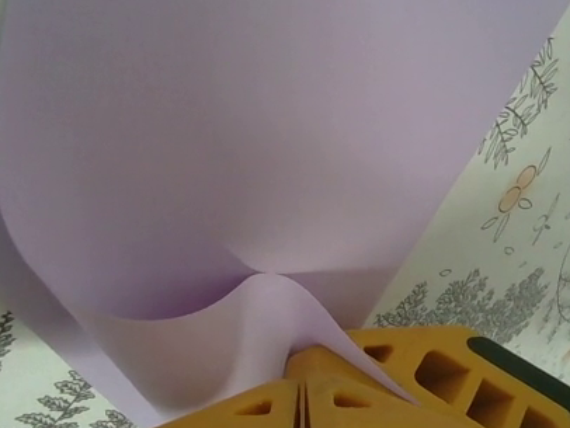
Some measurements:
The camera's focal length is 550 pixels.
Tell me the distance between the surface at (274, 313) and the surface at (497, 275).
[a] 22.6 cm
[b] 10.4 cm
Answer: [b] 10.4 cm
How far back from the lens is the surface at (274, 313)?
[a] 2.6 cm
[b] 5.5 cm
[c] 11.6 cm
Answer: [c] 11.6 cm
distance camera the surface at (497, 275)
[a] 10.8 cm
[b] 18.8 cm
Answer: [b] 18.8 cm
Which is the closer of the two, the surface at (160, 316) or the surface at (400, 270)?
[a] the surface at (400, 270)
[b] the surface at (160, 316)
Answer: [b] the surface at (160, 316)
How far does the surface at (264, 108) sit from the surface at (177, 358)?
[a] 5.3 cm
[b] 8.4 cm
[c] 13.5 cm
[d] 3.3 cm
Answer: [a] 5.3 cm
quick q: the surface at (132, 90) under 5.1 cm from the cam?
[a] Yes
[b] No
Answer: [b] No
What distance is the surface at (177, 358) from the camera at?
[a] 55.7 cm
[b] 11.0 cm
[c] 32.4 cm
[d] 18.9 cm
Answer: [b] 11.0 cm
